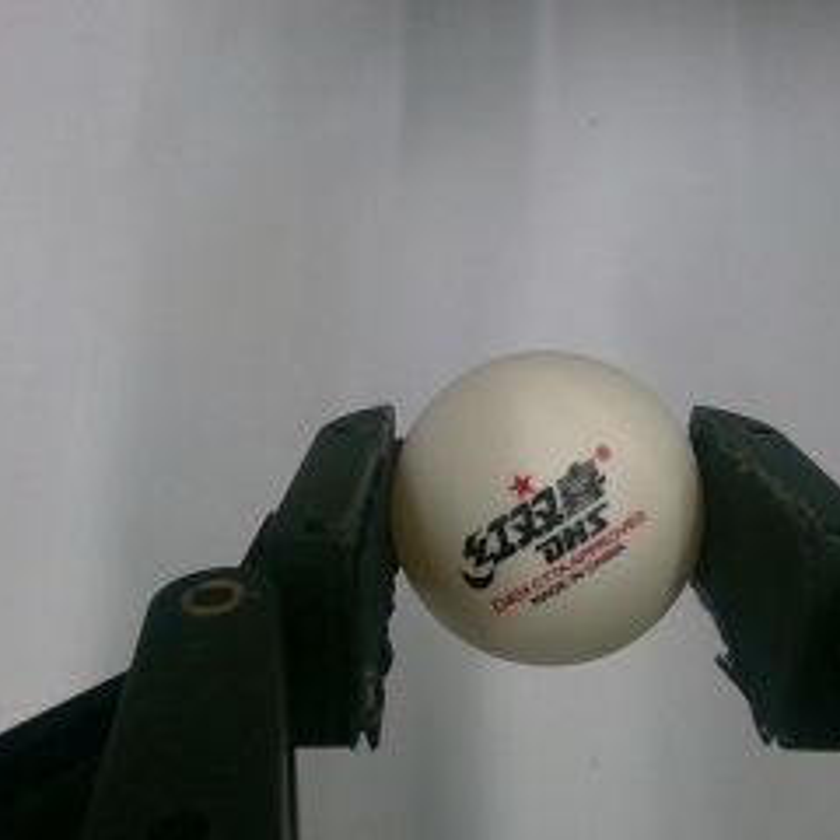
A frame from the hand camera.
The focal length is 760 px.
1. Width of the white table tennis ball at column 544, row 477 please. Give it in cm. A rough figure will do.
4 centimetres
